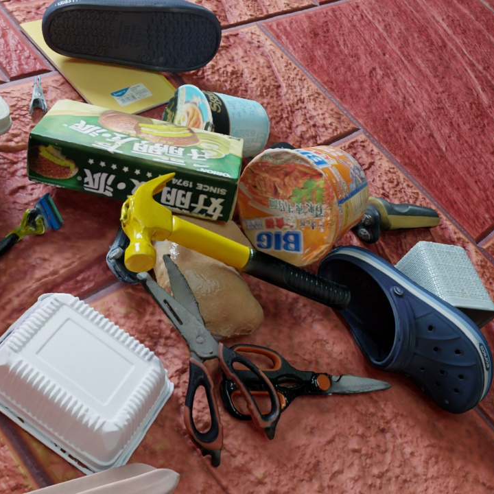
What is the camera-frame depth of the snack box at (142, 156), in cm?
74.4
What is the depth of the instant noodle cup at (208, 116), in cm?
85.8
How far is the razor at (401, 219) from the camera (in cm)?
92.4
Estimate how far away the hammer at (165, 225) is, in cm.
68.4
